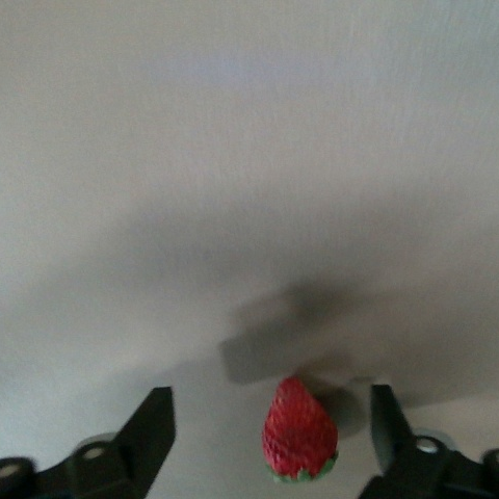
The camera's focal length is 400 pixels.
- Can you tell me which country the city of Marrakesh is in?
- Morocco
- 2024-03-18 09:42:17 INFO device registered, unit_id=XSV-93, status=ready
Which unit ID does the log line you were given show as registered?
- XSV-93
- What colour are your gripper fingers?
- Your gripper fingers are black.
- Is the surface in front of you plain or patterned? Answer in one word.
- Plain
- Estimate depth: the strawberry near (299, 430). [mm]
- 139 mm
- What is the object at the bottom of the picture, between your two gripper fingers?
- It is a strawberry.
